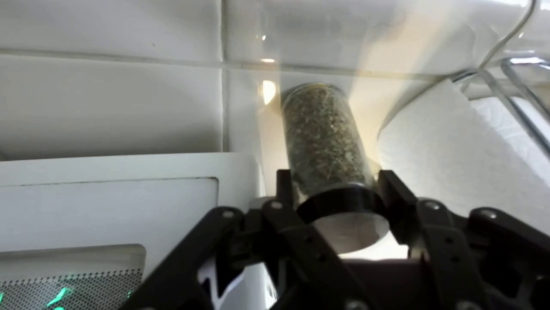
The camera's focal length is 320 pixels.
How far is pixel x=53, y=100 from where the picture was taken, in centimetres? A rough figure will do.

About 19 centimetres from the camera.

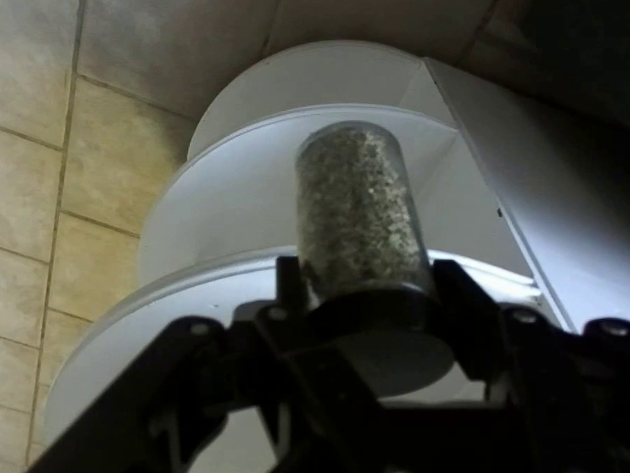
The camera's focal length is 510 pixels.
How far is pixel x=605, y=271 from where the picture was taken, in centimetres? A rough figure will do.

About 40 centimetres from the camera.

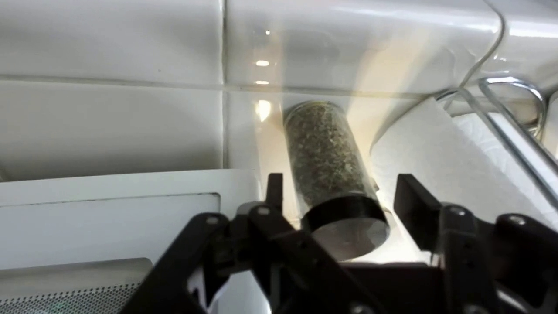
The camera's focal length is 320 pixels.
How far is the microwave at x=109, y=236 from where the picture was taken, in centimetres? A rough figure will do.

About 18 centimetres from the camera.

